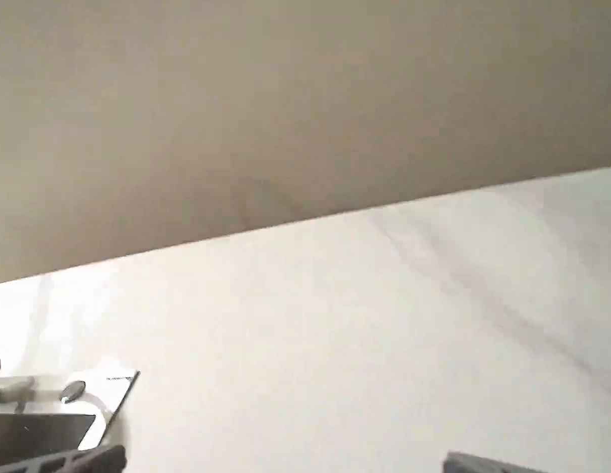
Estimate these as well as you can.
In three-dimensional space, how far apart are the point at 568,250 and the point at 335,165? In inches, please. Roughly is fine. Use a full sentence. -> The actual distance between the point at 568,250 and the point at 335,165 is close to 19 inches.
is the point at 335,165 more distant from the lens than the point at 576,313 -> Yes.
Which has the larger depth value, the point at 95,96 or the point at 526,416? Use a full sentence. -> Between the point at 95,96 and the point at 526,416, the one lying at greater depth is the point at 95,96.
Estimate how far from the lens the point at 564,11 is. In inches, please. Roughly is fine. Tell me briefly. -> The depth of the point at 564,11 is 28 inches.
